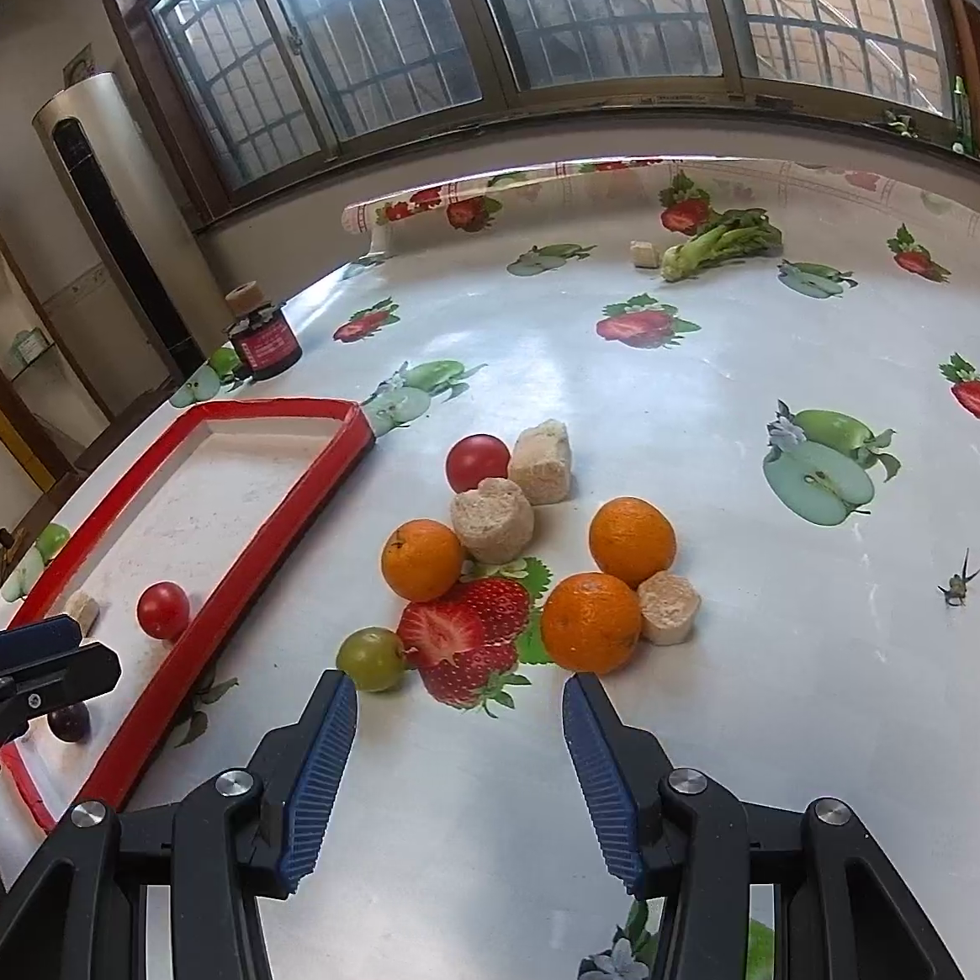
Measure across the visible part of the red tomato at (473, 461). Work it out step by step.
Actual size ≈ 3.2 cm
Edges: (446, 471), (507, 449)
Size in the image = √((507 − 446)² + (471 − 449)²) = 65 px
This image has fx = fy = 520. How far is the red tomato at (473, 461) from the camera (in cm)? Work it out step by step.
Distance from the camera = focal length × actual size ÷ size in the image = 520 × 3.2 ÷ 65 = 25.6 cm
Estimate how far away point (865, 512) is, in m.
0.185
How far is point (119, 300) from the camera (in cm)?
168.5
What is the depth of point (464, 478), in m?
0.245
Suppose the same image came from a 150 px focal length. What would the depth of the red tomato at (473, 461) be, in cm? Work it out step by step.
Distance from the camera = focal length × actual size ÷ size in the image = 150 × 3.2 ÷ 65 = 7.4 cm
